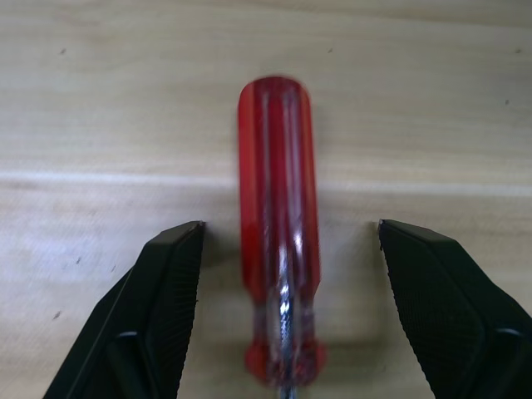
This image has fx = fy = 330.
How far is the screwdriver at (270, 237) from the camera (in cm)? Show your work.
Real size: about 2.2 cm
Endpoints: (240, 238), (317, 236)
Size in pixels = sqrt((317 - 240)^2 + (238 - 236)^2) = 77 px
Distance from the camera = focal length * real size / size in pixels = 330 * 2.2 / 77 = 9.4 cm
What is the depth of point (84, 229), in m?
0.10
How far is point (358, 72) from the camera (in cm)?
11.5
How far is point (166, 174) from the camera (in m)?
0.11
